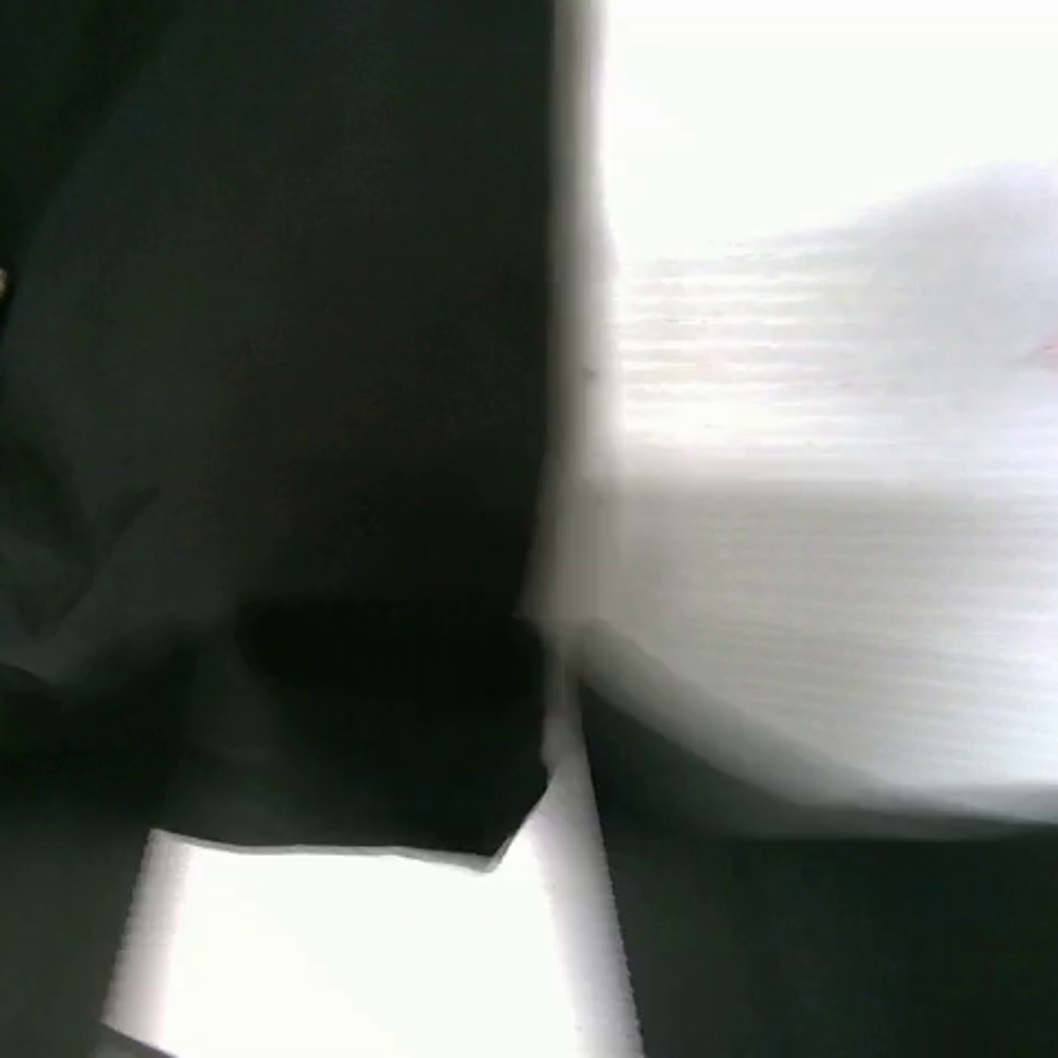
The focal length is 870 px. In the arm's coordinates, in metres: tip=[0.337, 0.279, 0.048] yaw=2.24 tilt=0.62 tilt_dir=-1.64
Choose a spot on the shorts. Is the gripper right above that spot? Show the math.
Shorts: pixel (349, 662)
Going straight down, the gripper lands at: (395, 621)
Offset right in the image ~ -0.007 m
Offset up in the image ~ -0.009 m
Image right, in the arm's axes = (cos(yaw), sin(yaw)) = (cos(2.24), sin(2.24)) = (-0.620, 0.784)
Image up, in the arm's axes = (-sin(yaw), cos(yaw)) = (-0.784, -0.620)
Move = offset right * image right + offset up * image up = -0.007 * (-0.620, 0.784) + (-0.009) * (-0.784, -0.620) = (0.011, 0.000) m
Goal = tip + move = (0.337, 0.279) + (0.011, 0.000) = (0.348, 0.279) m
Distance to move = sqrt(0.011**2 + 0.000**2) = 0.011 m
Lined up (within 0.02 m)? 0.011 < 0.02, so yes
